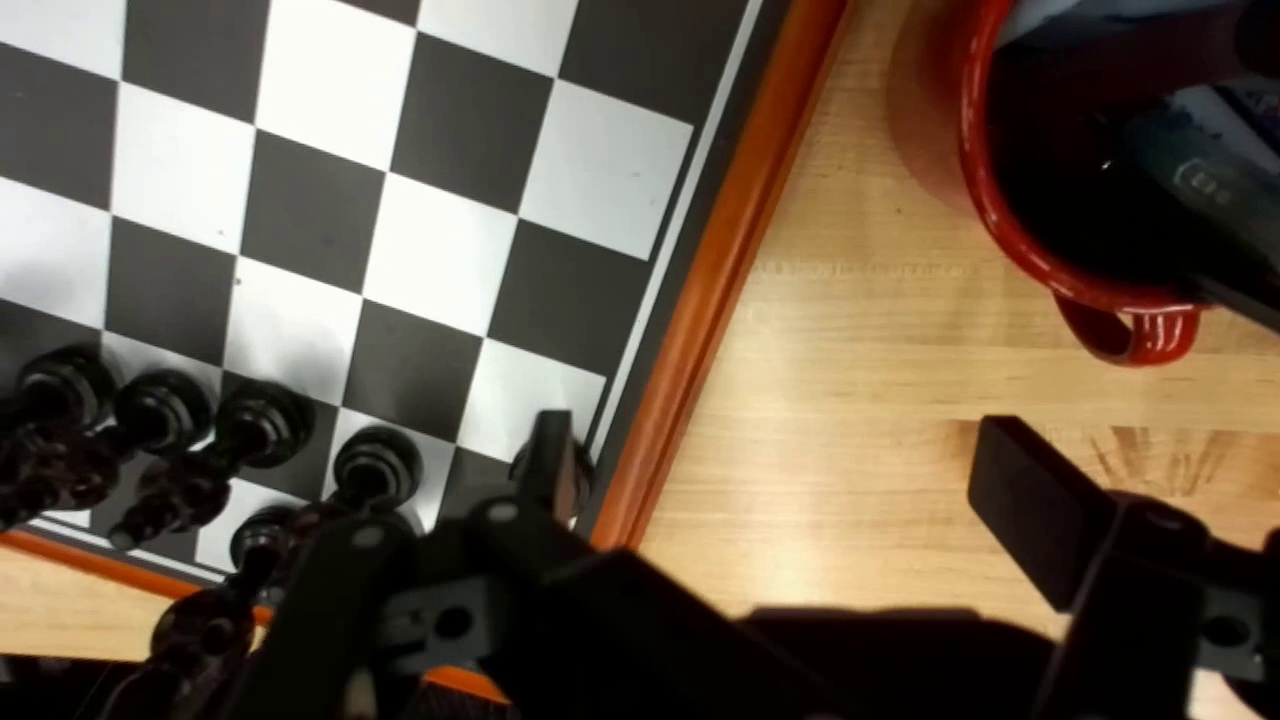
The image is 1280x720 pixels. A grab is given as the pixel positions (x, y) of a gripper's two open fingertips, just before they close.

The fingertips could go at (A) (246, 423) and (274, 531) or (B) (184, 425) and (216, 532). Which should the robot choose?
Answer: B

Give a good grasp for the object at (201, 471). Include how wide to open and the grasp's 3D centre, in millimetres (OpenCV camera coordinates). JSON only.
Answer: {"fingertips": [[143, 418], [256, 532]], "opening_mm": 43, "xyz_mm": [-123, 32, 206]}

